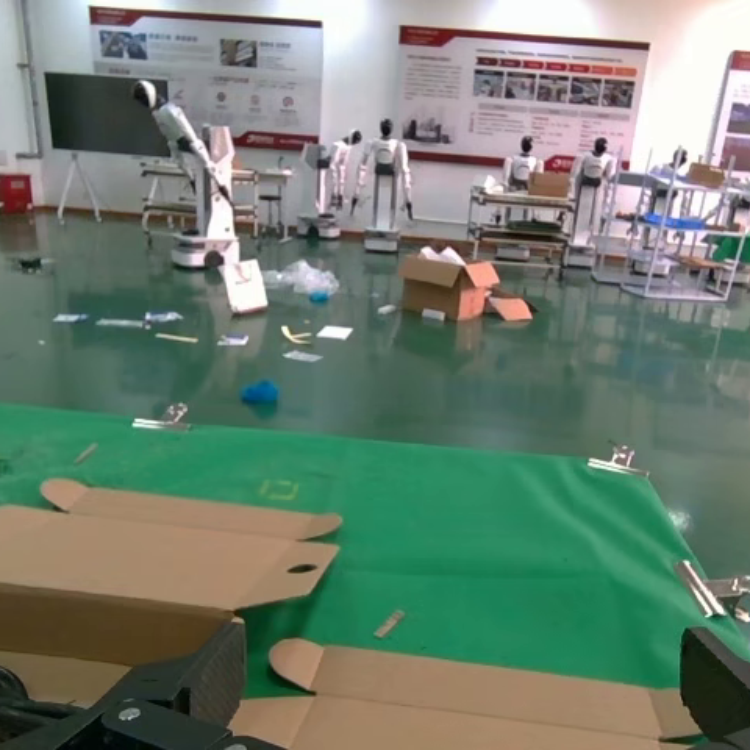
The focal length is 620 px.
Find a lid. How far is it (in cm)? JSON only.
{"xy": [71, 496], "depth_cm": 61.5}
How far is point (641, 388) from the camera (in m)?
3.405
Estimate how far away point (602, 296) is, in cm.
532.0
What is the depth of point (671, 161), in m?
5.826
